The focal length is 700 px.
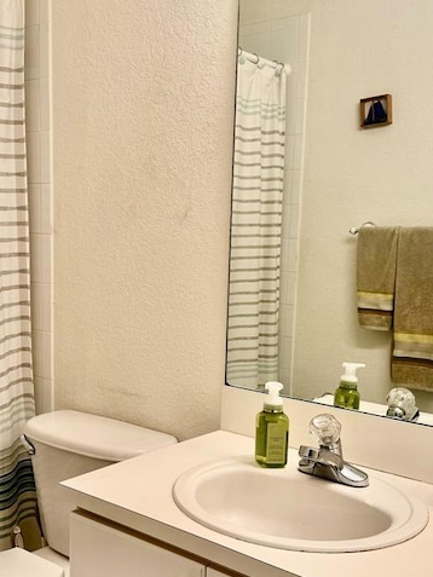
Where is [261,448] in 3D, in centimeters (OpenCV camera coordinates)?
(9, 31, 136)

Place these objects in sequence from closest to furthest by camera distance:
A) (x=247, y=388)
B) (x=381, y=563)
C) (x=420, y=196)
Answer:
(x=381, y=563) → (x=420, y=196) → (x=247, y=388)

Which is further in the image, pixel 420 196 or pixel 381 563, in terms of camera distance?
pixel 420 196

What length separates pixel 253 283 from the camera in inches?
62.9

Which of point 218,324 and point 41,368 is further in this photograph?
point 41,368

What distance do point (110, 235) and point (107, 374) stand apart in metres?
0.38

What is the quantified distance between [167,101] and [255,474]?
928mm

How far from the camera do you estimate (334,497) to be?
127 centimetres

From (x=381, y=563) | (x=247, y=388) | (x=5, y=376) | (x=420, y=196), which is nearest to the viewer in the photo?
(x=381, y=563)

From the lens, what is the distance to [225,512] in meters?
1.35

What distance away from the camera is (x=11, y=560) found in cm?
165

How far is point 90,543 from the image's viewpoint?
4.12 ft

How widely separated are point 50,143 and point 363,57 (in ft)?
3.13

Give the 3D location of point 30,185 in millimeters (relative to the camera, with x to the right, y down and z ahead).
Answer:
(-548, -301, 2048)

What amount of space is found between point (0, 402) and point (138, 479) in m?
0.78

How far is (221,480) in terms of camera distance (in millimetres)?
1347

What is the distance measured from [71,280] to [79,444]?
50 cm

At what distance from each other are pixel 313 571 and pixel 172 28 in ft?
4.22

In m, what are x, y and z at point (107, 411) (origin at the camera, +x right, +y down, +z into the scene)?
(-0.30, 0.34, 1.91)

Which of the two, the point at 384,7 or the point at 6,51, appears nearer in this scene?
the point at 384,7

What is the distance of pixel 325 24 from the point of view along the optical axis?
1469 mm

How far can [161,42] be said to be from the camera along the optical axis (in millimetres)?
1735

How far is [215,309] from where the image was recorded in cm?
167
